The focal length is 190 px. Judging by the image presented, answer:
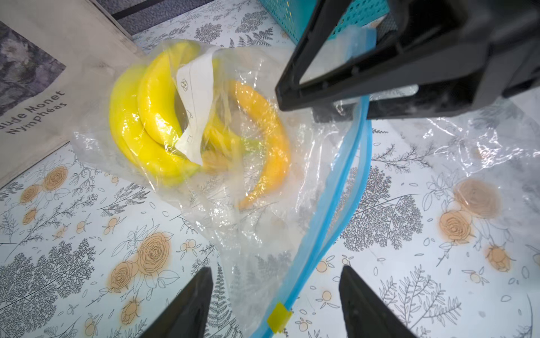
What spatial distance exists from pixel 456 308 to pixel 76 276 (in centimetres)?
40.6

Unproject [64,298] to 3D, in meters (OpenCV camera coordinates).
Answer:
(-0.243, 0.142, 0.220)

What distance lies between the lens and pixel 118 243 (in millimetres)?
237

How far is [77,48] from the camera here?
26.5 centimetres

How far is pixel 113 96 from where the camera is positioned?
0.204m

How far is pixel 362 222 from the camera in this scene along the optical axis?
0.208 m

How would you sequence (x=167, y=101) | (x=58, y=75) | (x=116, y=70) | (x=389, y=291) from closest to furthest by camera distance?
(x=389, y=291) < (x=167, y=101) < (x=58, y=75) < (x=116, y=70)

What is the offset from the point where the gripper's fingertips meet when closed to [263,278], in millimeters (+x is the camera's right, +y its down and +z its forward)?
(-9, 57, 101)

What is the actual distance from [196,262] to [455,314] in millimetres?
254

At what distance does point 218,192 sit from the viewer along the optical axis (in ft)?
0.764

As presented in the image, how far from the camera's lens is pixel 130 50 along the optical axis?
1.009ft

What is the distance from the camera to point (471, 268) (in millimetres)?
179

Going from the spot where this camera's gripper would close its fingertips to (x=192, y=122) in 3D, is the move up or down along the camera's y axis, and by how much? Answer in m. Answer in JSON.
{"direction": "up", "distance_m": 0.093}

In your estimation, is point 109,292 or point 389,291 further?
point 109,292

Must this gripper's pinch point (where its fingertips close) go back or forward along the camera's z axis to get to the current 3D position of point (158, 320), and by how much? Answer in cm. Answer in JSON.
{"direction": "back", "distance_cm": 3.2}

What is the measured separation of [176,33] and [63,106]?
0.783ft

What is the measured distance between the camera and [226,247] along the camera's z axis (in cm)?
21.5

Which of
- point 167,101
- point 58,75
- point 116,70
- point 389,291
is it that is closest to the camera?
point 389,291

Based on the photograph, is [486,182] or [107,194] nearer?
[486,182]

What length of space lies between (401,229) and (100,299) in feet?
1.114

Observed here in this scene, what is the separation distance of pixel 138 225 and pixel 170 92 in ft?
0.533

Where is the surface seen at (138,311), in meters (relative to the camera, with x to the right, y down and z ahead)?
(-0.144, 0.145, 0.204)

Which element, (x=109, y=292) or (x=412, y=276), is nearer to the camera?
(x=412, y=276)

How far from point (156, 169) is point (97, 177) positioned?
0.163 metres

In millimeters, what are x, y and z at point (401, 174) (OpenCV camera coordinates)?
(150, 7, 222)

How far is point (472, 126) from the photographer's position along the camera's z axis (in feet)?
0.740

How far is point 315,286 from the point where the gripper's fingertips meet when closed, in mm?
121
